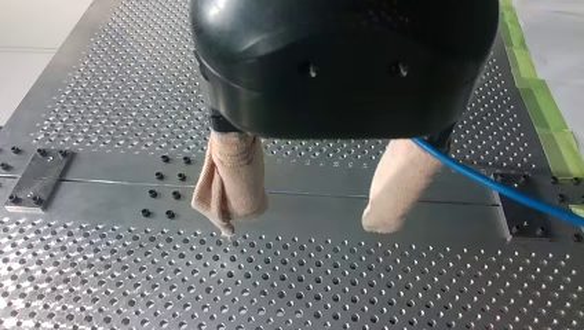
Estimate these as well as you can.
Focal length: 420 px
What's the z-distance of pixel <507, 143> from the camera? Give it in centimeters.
60.5 centimeters, roughly.
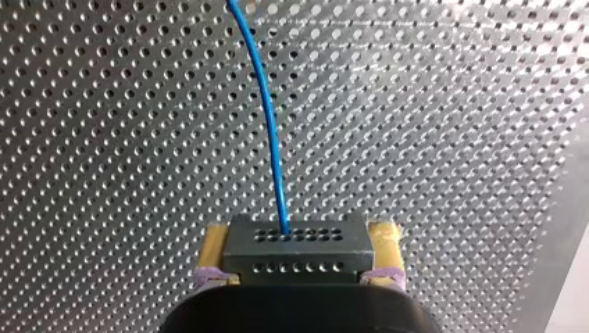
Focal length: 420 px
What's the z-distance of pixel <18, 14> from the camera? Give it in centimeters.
37.7 centimeters, roughly.
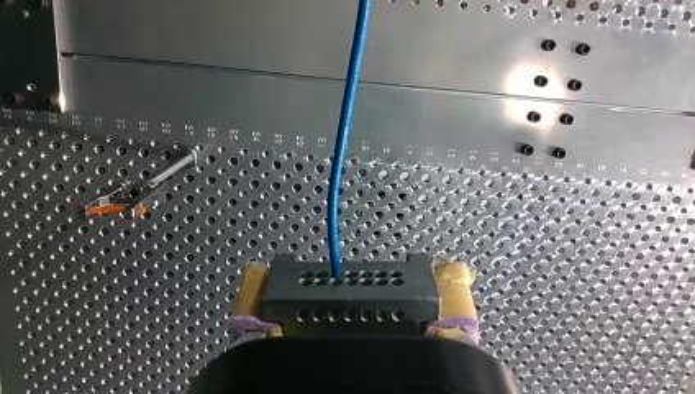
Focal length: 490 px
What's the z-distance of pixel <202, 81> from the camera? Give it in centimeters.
43.2 centimeters, roughly.
